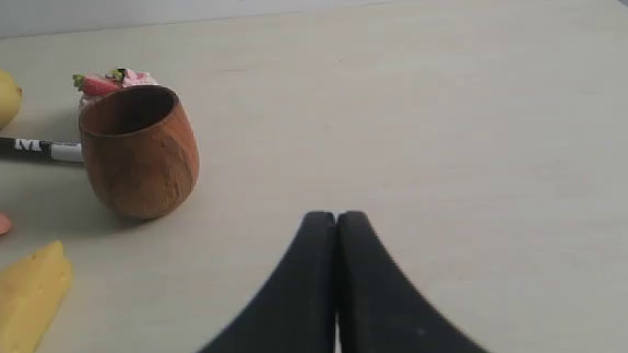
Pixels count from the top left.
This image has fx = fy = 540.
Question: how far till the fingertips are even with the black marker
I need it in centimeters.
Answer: 29.7 centimeters along the approach axis.

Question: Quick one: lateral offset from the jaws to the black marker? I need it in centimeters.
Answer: Maybe 21.3 centimeters to the left.

